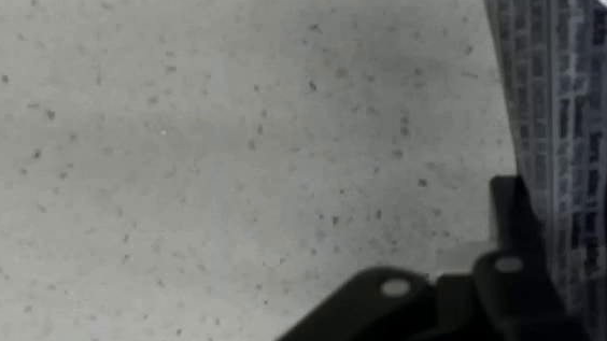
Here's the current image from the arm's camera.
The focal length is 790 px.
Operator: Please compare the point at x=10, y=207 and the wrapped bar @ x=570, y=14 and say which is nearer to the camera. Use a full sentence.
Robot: Of the wrapped bar @ x=570, y=14 and the point at x=10, y=207, the one nearer the lens is the wrapped bar @ x=570, y=14.
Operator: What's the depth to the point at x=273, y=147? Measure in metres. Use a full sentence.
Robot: The distance from the camera to the point at x=273, y=147 is 0.238 m.
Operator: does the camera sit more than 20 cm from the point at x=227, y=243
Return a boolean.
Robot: True
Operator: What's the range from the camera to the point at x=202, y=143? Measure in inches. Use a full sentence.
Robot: The distance between the lens and the point at x=202, y=143 is 9.5 in.
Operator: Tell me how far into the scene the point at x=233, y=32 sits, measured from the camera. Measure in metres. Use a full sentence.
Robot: The point at x=233, y=32 lies at roughly 0.226 m from the camera.
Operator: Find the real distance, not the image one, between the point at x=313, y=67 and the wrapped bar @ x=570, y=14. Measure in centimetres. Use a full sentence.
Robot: The distance separating the point at x=313, y=67 and the wrapped bar @ x=570, y=14 is roughly 10.7 cm.
